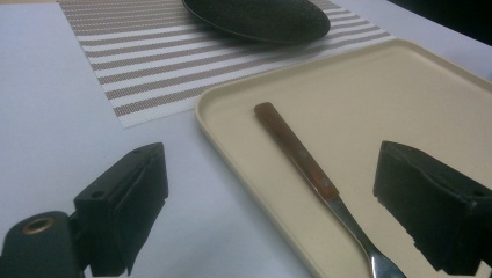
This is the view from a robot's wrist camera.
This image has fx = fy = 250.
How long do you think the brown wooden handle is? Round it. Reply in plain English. close to 10 centimeters
